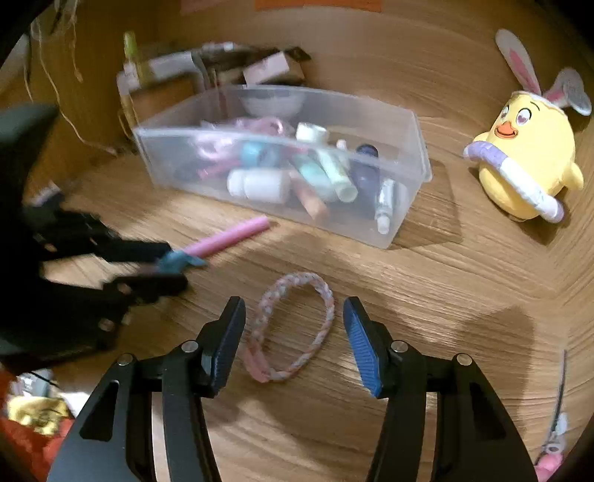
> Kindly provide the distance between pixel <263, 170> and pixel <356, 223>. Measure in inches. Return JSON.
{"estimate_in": 3}
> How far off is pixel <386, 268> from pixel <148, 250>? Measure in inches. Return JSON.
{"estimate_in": 7}
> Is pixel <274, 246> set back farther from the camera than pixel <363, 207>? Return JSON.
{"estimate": true}
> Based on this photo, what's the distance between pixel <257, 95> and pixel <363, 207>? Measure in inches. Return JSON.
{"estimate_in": 9}
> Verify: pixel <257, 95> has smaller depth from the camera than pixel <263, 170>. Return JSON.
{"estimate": false}
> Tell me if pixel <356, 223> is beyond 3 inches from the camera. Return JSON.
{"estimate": true}
